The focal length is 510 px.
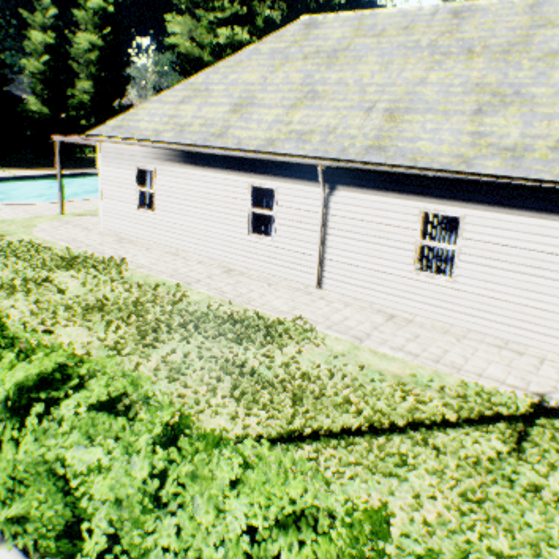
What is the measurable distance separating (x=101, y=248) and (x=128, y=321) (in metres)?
6.21

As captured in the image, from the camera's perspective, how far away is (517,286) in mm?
10615

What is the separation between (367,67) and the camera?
14181mm

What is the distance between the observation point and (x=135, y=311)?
11168mm

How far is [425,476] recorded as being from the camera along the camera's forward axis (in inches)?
262

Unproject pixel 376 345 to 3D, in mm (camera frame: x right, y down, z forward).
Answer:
(1944, 1300, 10359)

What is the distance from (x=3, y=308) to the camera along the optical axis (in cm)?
1094

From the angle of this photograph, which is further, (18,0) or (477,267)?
(18,0)

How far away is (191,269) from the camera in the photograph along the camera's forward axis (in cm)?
1454

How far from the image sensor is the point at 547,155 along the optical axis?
997 cm

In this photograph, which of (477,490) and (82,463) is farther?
(477,490)

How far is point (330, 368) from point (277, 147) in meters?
6.60

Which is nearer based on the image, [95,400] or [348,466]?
[95,400]

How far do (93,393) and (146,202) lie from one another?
13.7 m

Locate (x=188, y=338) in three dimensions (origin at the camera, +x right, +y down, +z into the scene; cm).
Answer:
(-183, 115, 1007)

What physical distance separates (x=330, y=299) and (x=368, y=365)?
139 inches

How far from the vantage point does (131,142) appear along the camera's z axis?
52.9 ft

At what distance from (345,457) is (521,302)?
5884 mm

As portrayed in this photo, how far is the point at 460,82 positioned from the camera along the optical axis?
12.3 meters

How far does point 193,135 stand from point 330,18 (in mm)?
6525

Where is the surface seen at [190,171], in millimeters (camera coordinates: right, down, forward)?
(-2795, -3385, 15455)

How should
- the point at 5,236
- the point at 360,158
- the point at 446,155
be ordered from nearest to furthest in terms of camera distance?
the point at 446,155 → the point at 360,158 → the point at 5,236

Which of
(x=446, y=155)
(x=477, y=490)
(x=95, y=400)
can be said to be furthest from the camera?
(x=446, y=155)
